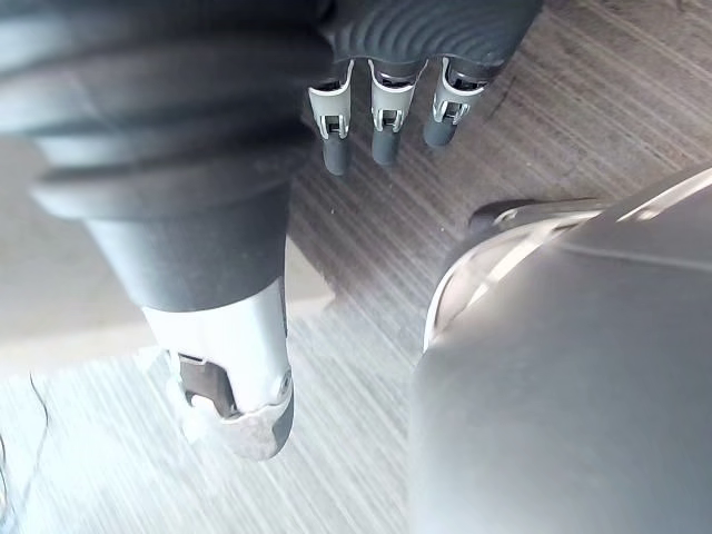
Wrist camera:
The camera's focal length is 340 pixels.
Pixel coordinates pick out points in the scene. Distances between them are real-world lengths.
point [387, 384] to point [616, 45] dist:
58.9 centimetres
distance between point [118, 171] and point [205, 307]:
4.2 centimetres
measured distance point [72, 162] to point [602, 372]:
16.9 centimetres
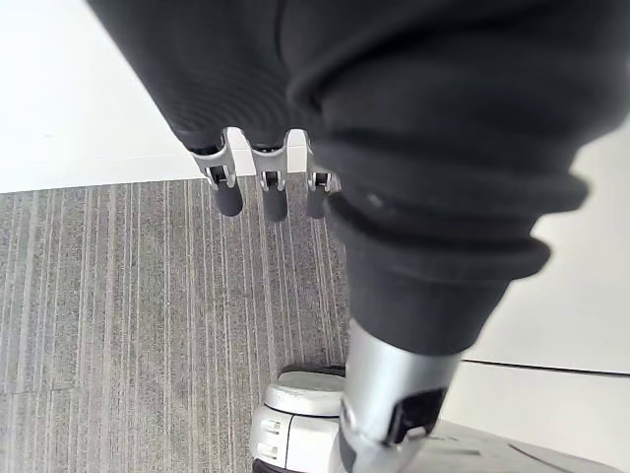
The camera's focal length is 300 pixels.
point [327, 209] to point [111, 197] dist:
68.9 centimetres
distance between point [219, 424] and point [350, 231]:
61.4 centimetres
measured distance point [110, 212] to point [69, 260]:
11.5 centimetres
